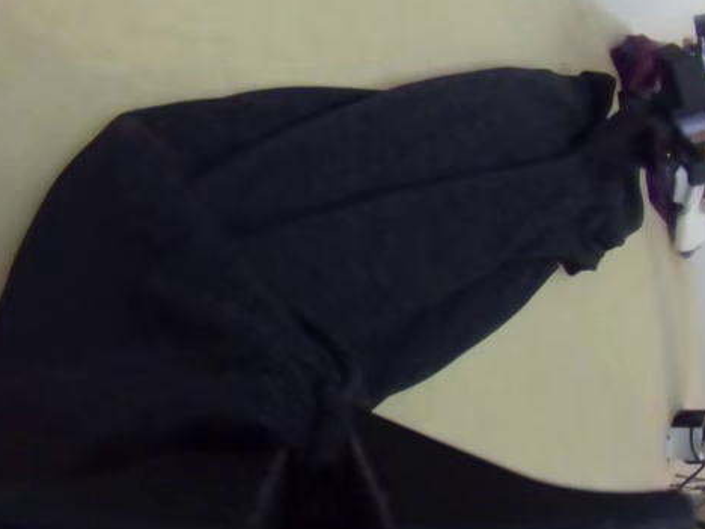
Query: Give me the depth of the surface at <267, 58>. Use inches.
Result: 10.0 in.
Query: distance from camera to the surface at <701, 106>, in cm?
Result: 38.4 cm.
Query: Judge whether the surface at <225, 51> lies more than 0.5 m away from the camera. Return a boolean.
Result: False
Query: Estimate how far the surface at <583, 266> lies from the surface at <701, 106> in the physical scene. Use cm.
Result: 19.3 cm.
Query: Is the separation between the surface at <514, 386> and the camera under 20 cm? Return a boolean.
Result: False
